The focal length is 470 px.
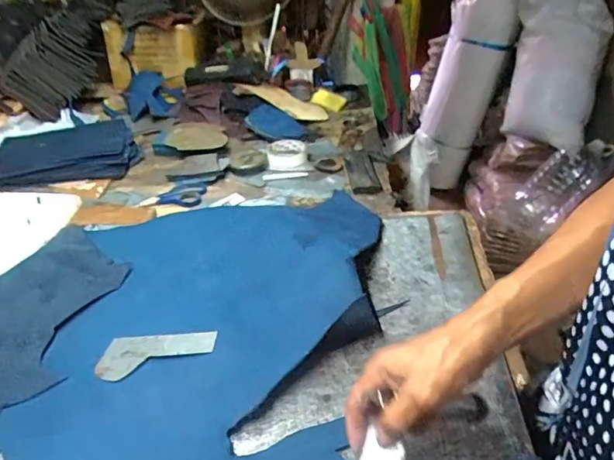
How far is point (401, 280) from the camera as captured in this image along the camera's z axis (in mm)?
632

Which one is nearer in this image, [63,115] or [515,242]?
[63,115]

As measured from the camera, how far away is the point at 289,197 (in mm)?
878

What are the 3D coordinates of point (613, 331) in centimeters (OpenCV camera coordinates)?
(21.7, 7.2, 32.9)

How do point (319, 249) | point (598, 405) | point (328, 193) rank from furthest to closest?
point (328, 193) > point (319, 249) > point (598, 405)

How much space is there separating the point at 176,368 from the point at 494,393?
35.2 cm

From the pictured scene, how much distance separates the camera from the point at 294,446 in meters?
0.46

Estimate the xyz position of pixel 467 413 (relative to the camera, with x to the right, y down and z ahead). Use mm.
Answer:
(149, 171, 433)

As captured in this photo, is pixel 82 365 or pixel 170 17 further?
pixel 170 17

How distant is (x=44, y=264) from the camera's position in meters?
0.64

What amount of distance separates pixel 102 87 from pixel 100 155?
15.16 inches

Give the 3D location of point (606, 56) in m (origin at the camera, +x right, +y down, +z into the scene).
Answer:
(1.156, -0.671, 1.794)

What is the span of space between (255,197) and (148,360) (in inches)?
15.67

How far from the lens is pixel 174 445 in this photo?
45.7cm

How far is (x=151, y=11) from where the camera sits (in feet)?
4.01

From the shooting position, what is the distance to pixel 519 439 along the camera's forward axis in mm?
451

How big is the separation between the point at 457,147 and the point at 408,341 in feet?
6.96

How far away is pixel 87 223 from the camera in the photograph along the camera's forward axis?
2.621 ft

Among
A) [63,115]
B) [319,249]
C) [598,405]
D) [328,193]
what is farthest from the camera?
[63,115]

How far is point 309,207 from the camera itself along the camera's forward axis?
2.775 feet

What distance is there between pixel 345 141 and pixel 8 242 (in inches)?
27.50

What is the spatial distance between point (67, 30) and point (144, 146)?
0.39 m
